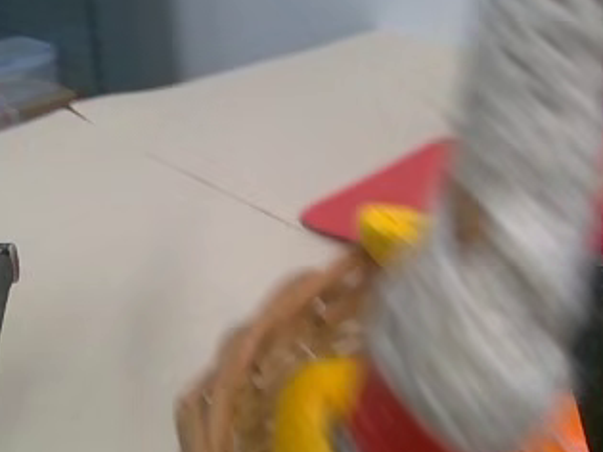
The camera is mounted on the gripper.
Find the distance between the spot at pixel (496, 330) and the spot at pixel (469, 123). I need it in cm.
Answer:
That's roughly 2.0 centimetres.
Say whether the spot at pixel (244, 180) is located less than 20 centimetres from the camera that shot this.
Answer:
no
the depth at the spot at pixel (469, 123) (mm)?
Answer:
The depth is 74 millimetres.
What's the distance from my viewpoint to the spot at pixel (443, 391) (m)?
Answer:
Its depth is about 0.070 metres.
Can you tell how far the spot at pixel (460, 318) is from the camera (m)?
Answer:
Maybe 0.071 metres.
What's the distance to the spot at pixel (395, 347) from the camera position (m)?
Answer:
Maybe 0.073 metres.
